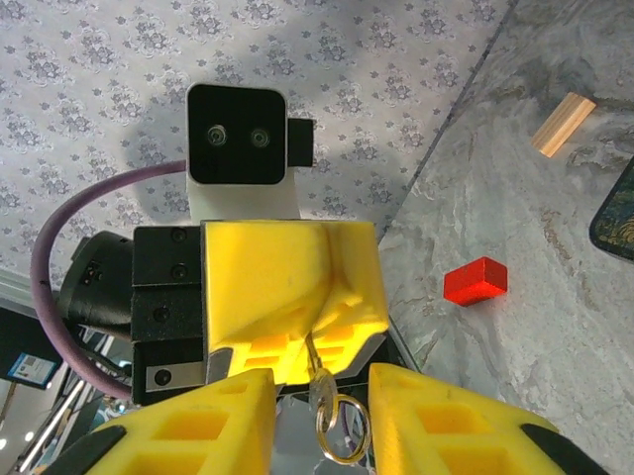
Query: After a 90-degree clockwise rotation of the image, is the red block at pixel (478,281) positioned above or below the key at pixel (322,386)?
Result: below
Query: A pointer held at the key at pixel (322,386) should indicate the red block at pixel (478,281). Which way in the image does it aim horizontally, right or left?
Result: right
